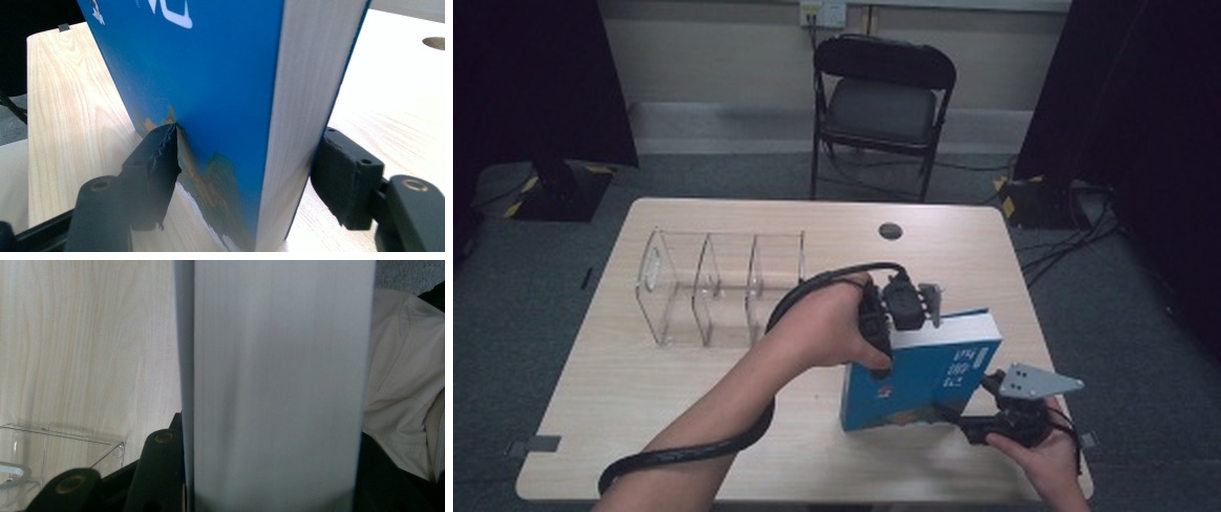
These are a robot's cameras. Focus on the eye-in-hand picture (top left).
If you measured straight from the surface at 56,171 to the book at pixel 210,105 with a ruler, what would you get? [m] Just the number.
0.195

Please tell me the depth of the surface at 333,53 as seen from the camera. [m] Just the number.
0.053

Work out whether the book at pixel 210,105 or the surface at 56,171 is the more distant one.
surface at 56,171

